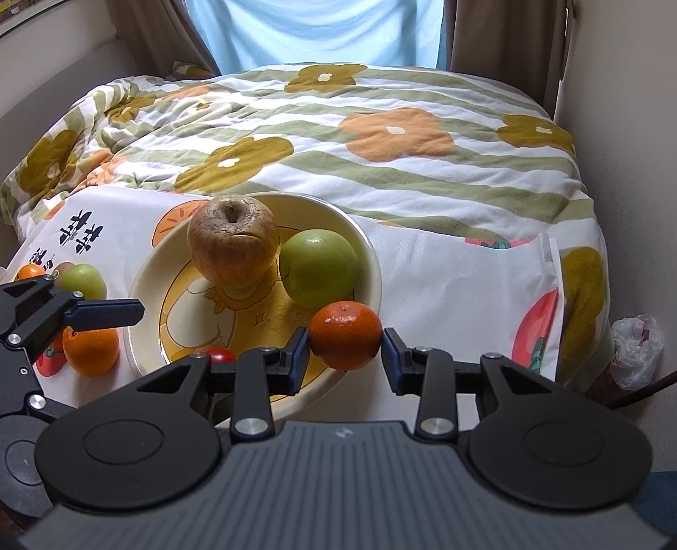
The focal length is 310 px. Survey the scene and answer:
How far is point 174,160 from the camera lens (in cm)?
78.7

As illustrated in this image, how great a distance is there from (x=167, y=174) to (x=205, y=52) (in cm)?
112.5

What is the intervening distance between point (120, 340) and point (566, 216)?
27.59 inches

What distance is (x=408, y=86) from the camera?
0.883m

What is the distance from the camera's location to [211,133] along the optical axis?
861 millimetres

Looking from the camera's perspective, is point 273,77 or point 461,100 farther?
point 273,77

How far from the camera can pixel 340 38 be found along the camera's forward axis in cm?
121.9

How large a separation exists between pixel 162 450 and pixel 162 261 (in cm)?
24.3

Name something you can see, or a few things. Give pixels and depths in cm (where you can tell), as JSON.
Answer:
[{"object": "yellow duck-print plate", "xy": [140, 296]}, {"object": "plastic bag", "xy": [635, 347]}, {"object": "wrinkled apple", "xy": [233, 243], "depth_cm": 20.3}, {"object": "small red tomato", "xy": [220, 356]}, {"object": "green fruit", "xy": [320, 267], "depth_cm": 20.0}, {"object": "orange mandarin", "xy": [345, 334], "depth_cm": 13.0}]

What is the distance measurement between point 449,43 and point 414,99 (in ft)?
1.794

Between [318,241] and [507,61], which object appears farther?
[507,61]

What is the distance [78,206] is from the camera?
383 mm

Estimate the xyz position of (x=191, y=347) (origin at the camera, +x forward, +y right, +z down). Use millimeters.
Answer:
(217, -117, 67)

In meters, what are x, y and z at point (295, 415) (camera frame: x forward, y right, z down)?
(0.187, -0.030, 0.100)

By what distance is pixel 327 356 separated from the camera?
0.132m

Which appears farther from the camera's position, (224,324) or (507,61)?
(507,61)

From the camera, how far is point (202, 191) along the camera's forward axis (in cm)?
64.7

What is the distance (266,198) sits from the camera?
0.277 meters
